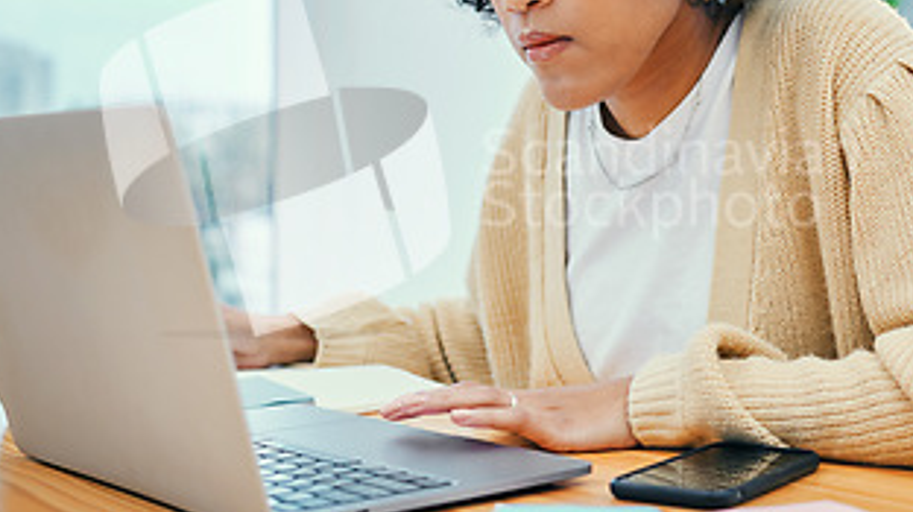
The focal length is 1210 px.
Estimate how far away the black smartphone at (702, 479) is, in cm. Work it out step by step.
Edges: (620, 500), (816, 454)
Physical size across the view ~ 12.8 cm
Apparent size = sqrt((816 - 620)**2 + (500 - 454)**2) = 201 px
Depth = focal length * physical size / apparent size = 1210 * 12.8 / 201 = 77.1 cm
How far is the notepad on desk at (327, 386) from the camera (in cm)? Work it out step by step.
Edges: (240, 387), (443, 386)
Physical size across the view ~ 19.7 cm
Apparent size = sqrt((443 - 240)**2 + (387 - 386)**2) = 203 px
Depth = focal length * physical size / apparent size = 1210 * 19.7 / 203 = 117.4 cm
